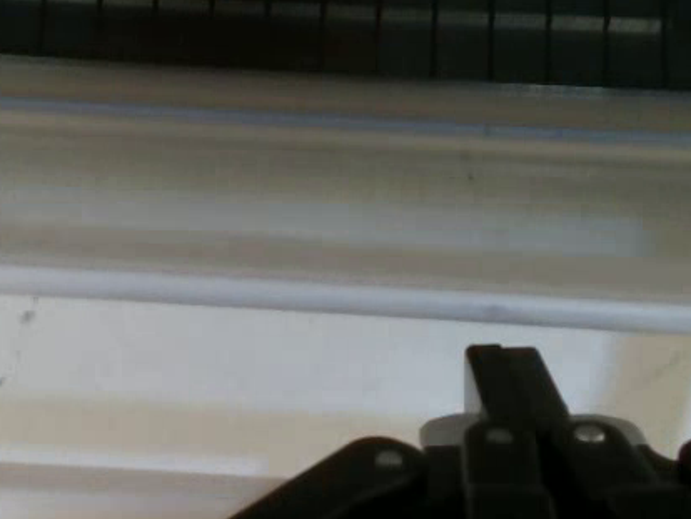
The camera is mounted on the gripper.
3D dist pixel (686,176) to pixel (209,379): 8.5 inches
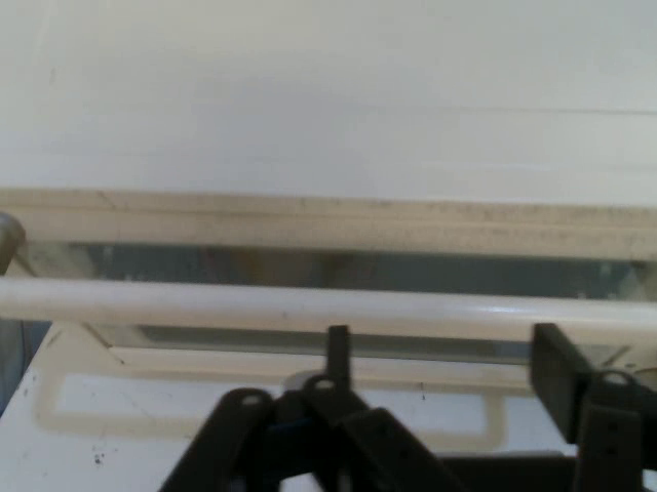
3D dist pixel (490,233) to the handle @ (308,304): 4.3 inches
